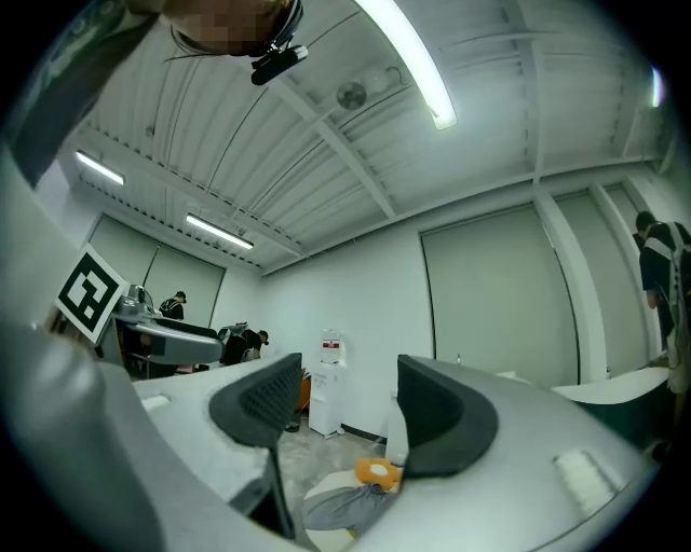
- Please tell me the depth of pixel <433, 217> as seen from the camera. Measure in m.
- 1.840 m
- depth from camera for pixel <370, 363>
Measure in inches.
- 68.2 in
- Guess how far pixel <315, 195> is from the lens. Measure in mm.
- 1979 mm
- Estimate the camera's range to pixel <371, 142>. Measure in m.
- 1.310 m
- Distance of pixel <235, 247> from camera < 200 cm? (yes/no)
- No
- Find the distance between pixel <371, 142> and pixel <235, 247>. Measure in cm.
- 347.0 cm
